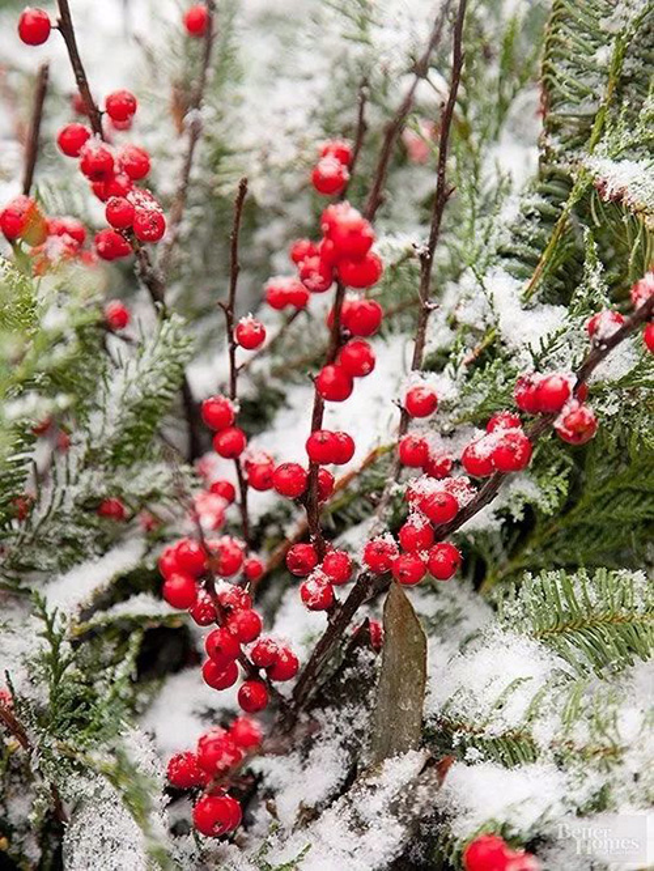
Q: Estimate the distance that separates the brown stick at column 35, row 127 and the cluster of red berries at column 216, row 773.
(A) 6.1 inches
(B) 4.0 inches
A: (A)
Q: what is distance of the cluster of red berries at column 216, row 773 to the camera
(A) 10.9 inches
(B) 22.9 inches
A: (A)
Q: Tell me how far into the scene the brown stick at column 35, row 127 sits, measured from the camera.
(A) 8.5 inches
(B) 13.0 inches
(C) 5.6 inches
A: (B)
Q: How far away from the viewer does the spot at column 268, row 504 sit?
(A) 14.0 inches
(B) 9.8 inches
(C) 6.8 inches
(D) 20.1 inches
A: (A)
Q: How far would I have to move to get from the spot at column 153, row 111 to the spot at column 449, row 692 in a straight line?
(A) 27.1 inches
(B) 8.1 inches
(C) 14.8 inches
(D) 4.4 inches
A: (B)
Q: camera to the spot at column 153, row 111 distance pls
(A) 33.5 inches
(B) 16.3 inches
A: (B)
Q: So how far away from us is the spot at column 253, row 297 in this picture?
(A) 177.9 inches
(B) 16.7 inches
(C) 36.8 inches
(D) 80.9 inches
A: (B)
